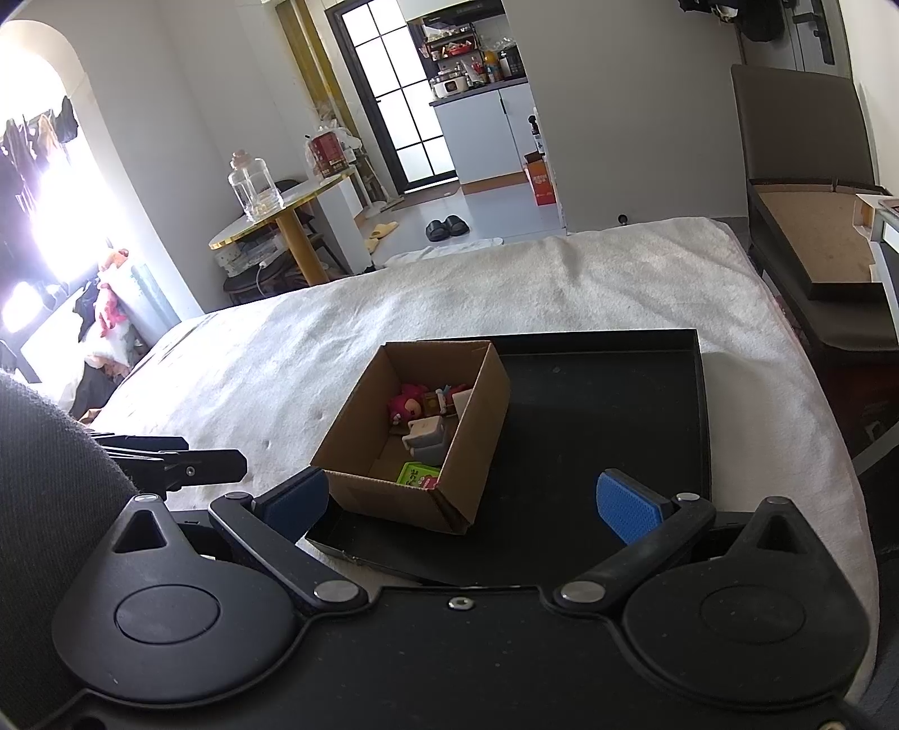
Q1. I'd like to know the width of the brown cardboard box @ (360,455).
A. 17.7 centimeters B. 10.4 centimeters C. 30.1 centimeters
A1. A

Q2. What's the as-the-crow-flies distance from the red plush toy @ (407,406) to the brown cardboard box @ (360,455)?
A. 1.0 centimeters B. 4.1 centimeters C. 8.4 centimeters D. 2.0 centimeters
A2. C

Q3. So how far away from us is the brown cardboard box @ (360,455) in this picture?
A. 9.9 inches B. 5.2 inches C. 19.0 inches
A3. C

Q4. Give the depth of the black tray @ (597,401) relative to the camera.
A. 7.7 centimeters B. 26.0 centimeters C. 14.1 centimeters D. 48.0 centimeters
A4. D

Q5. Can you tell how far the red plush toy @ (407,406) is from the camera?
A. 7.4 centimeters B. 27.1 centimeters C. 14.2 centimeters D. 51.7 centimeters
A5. D

